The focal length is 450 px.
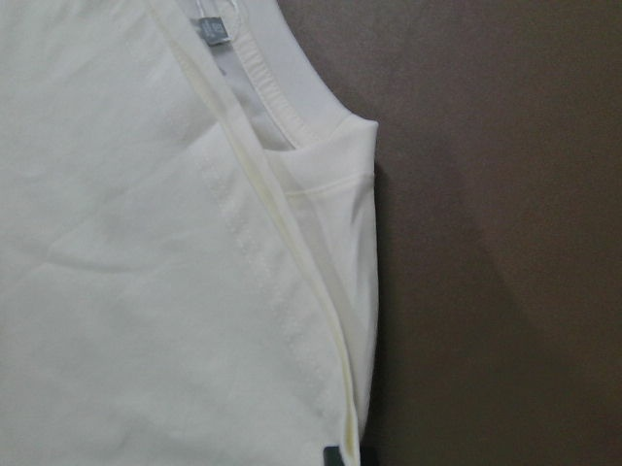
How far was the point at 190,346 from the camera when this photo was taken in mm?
206

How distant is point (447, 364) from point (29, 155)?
0.226 metres

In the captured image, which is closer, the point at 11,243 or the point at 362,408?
the point at 362,408

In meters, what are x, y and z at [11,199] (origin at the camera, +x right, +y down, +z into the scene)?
(-0.154, -0.016, 0.229)

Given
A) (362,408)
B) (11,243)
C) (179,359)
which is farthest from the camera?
(11,243)

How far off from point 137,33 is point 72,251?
11.4cm

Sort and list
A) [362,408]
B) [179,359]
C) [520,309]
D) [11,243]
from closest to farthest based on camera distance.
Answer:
[362,408] → [520,309] → [179,359] → [11,243]

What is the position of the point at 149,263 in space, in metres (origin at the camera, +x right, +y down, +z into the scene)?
(-0.078, 0.015, 0.214)

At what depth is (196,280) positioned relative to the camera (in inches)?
8.26

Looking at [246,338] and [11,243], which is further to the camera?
[11,243]

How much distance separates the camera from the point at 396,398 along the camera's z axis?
0.191m

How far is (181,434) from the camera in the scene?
0.199 meters

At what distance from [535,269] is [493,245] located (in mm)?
19

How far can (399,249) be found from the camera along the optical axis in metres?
0.196

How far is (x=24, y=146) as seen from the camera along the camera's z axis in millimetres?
230

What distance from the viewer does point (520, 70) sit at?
193mm

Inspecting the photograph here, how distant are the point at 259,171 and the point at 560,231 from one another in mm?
131

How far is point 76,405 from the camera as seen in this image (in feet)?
0.696

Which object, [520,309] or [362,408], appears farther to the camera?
[520,309]

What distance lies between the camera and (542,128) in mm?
190

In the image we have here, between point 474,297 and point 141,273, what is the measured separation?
0.499 feet

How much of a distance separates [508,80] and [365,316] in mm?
119

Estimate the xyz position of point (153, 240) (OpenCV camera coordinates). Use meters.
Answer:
(-0.076, 0.004, 0.215)
